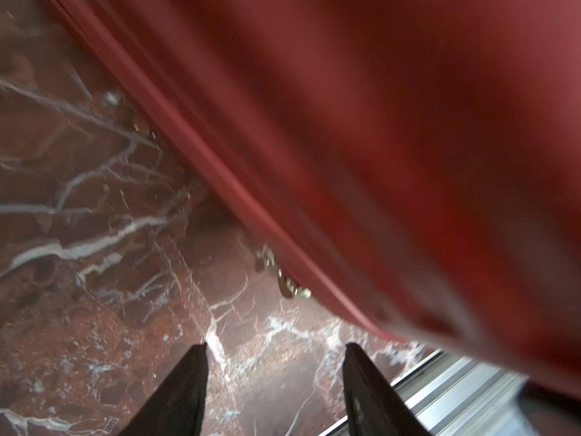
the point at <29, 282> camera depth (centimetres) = 18.2
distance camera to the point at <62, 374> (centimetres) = 18.2
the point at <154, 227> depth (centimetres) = 21.8
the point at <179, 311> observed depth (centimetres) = 21.6
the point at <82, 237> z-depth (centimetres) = 19.8
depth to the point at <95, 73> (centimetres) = 21.7
